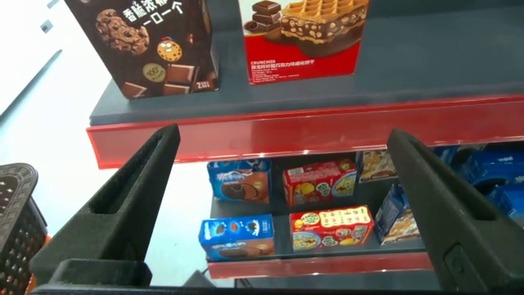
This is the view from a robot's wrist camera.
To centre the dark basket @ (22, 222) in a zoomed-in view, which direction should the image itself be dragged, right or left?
Right.

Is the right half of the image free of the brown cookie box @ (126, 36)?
Yes.

